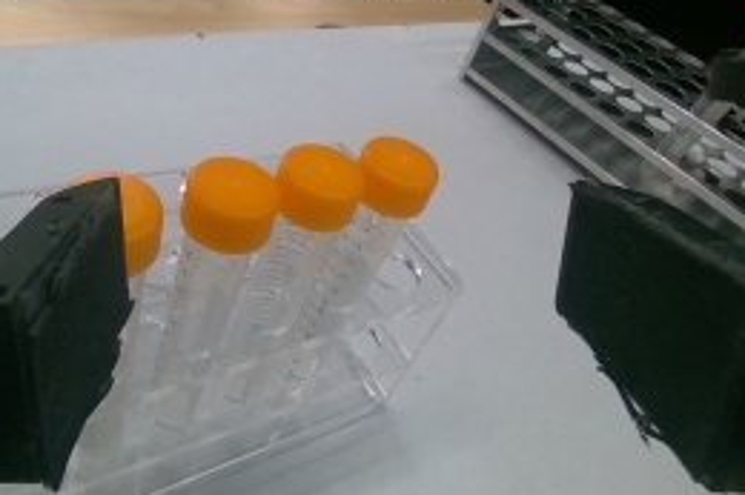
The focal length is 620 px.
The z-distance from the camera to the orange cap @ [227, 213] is 129 mm.
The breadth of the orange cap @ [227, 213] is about 19 mm.
